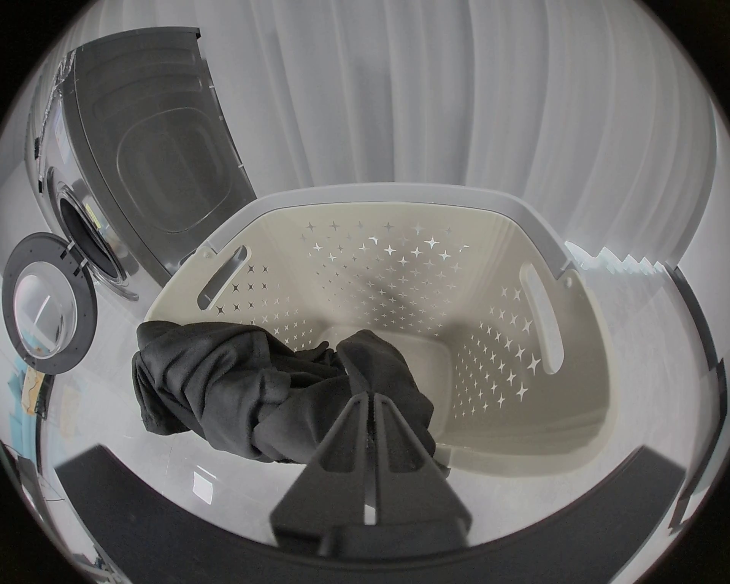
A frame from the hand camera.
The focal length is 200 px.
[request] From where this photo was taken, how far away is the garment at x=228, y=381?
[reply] ~109 millimeters
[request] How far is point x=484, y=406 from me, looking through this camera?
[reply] ~215 millimeters
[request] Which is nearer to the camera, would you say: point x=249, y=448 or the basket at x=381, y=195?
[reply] point x=249, y=448
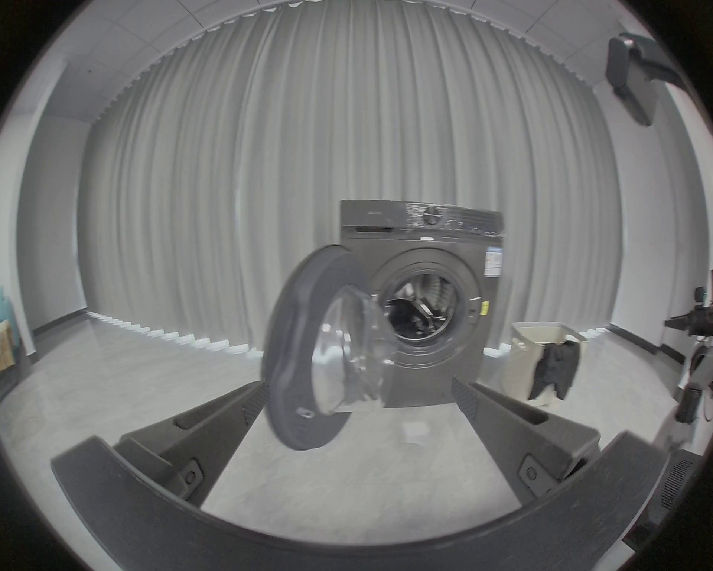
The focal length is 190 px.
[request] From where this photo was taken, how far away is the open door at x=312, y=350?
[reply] ~287 millimeters
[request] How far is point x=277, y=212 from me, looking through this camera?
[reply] ~954 millimeters
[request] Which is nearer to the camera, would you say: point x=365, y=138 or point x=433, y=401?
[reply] point x=433, y=401
